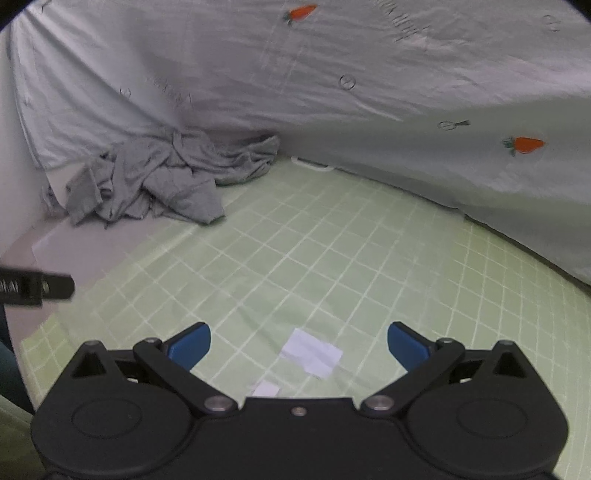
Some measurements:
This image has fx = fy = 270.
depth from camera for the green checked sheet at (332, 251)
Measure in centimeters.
~39.1 centimeters
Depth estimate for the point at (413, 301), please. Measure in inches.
~13.1 inches
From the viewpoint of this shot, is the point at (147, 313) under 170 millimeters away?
no
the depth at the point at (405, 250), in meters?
~0.396 meters
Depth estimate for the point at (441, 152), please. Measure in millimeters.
~417 millimeters
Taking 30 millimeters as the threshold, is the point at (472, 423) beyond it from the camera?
yes
